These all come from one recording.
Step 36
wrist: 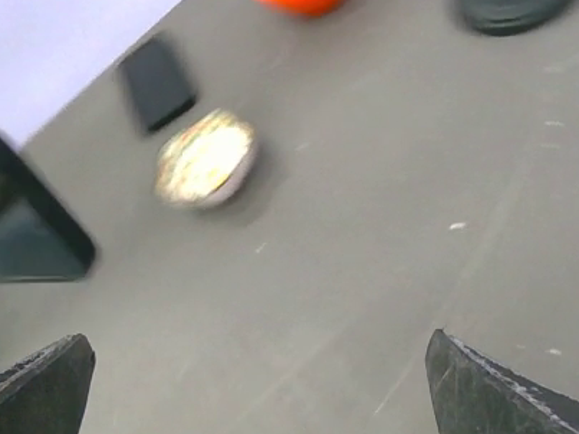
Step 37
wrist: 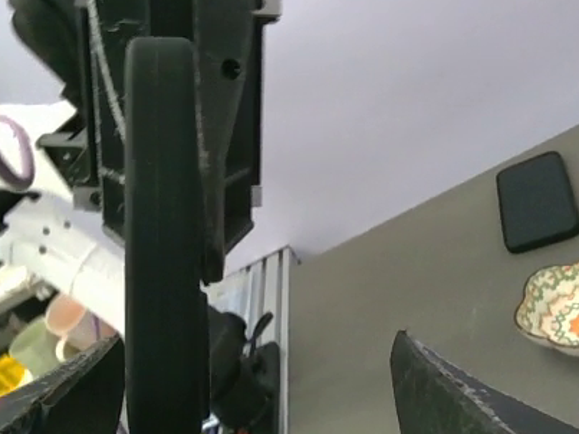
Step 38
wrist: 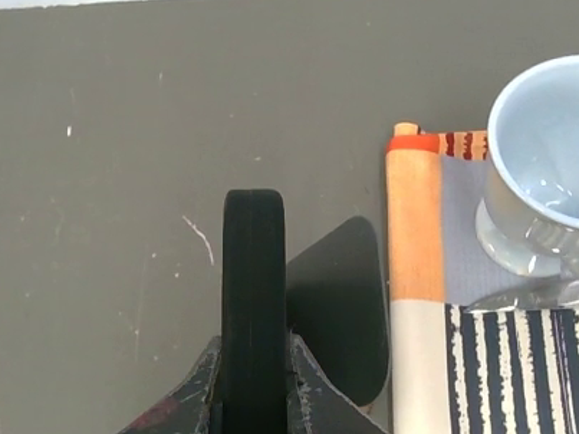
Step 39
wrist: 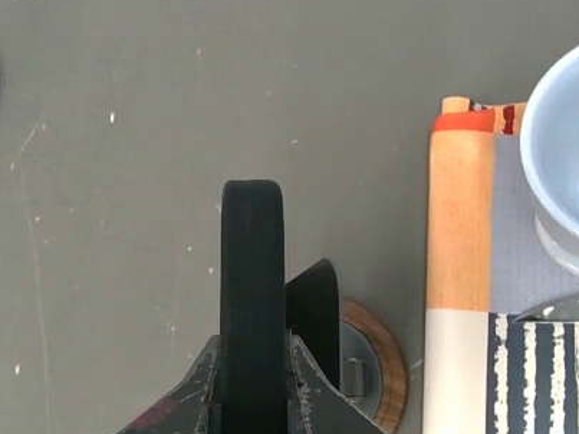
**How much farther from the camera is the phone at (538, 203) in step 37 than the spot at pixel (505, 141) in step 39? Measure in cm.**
32.7 centimetres

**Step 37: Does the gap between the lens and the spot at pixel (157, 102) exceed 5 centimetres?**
Yes

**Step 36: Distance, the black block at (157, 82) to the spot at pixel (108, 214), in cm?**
17.3 centimetres

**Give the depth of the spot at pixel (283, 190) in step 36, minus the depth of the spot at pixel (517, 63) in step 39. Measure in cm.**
18.5 centimetres

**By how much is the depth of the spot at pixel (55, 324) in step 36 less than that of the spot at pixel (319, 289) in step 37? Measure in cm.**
21.0 centimetres

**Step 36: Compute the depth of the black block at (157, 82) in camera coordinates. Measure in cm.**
65.9 centimetres

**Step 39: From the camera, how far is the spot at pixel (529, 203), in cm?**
28.8 centimetres

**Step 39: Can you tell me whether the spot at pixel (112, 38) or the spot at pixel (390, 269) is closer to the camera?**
The spot at pixel (390, 269)

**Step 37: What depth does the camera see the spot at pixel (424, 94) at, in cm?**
74.2 centimetres

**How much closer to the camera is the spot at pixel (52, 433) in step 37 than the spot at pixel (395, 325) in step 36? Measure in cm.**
29.9 centimetres

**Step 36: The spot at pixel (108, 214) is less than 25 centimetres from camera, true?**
No

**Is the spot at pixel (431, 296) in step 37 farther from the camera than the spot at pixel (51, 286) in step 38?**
Yes

